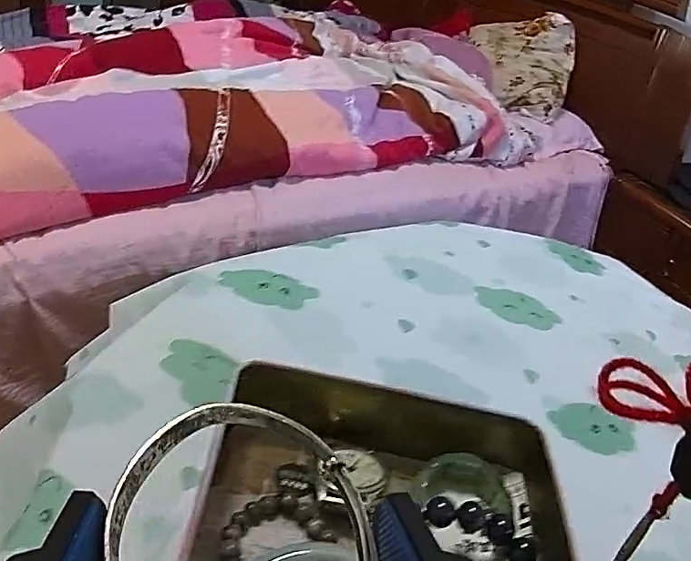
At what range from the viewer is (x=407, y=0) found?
2079 millimetres

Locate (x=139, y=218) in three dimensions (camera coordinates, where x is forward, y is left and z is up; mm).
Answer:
(740, 282, 92)

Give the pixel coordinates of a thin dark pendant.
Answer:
(636, 537)

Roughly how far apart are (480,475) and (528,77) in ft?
5.04

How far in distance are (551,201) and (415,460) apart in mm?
1184

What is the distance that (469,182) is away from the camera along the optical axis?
1.15 m

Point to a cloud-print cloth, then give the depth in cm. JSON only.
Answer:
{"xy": [504, 313], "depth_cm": 40.7}

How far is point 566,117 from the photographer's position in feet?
5.06

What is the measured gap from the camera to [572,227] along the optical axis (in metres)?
1.42

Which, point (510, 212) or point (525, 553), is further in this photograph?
point (510, 212)

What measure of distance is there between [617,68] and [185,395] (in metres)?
1.69

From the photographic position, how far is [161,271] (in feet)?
2.44

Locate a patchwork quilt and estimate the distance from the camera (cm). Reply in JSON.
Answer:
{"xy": [139, 138], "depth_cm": 75.6}

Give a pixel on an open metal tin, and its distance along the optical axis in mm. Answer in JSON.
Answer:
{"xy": [396, 402], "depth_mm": 252}

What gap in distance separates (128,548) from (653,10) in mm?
1920

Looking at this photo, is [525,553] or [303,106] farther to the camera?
[303,106]

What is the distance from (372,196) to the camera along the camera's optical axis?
985 millimetres

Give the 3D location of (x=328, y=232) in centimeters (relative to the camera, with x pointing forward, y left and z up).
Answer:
(92.6, 2.7, 7.9)

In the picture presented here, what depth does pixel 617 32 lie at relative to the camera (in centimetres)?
147.4

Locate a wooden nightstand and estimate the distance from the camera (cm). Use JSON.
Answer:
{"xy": [689, 257], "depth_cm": 130.6}

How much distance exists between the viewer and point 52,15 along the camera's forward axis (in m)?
1.62

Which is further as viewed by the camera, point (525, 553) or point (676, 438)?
point (676, 438)

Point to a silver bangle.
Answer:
(119,524)
